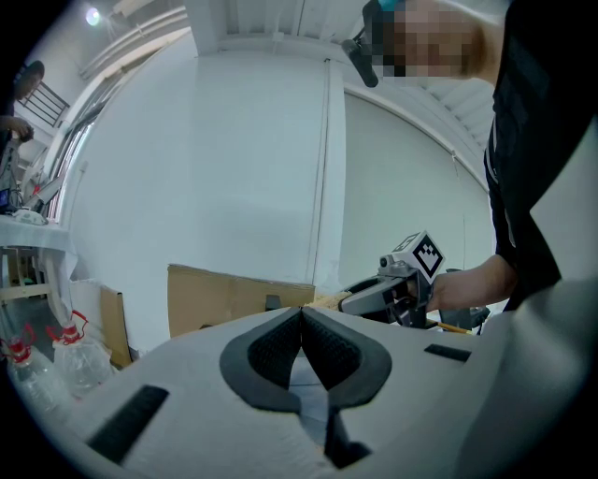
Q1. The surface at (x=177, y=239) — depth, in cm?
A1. Its depth is about 48.0cm.

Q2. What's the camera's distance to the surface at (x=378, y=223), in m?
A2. Around 0.886m.

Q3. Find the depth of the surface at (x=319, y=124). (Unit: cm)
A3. It's 63.9cm away.

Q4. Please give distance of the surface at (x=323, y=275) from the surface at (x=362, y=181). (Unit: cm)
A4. About 72.4cm apart.

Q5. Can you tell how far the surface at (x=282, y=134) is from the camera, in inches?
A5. Around 23.6in.

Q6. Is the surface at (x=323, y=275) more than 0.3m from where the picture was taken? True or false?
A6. true

